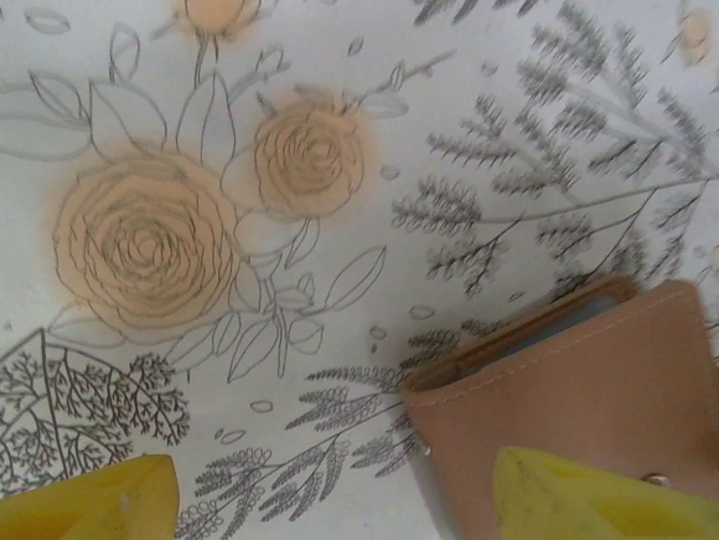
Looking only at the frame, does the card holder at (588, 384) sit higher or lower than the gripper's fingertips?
higher
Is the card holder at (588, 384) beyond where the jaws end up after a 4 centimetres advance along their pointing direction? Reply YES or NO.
NO
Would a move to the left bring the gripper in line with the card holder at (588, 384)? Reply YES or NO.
NO
